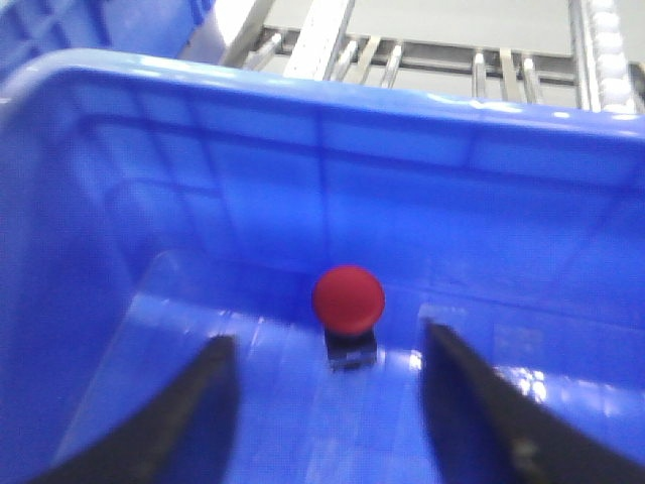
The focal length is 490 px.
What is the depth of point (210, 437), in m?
0.091
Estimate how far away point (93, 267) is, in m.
0.283
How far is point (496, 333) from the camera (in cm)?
30.5
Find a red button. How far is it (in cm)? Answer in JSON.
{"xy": [348, 297], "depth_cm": 24.6}
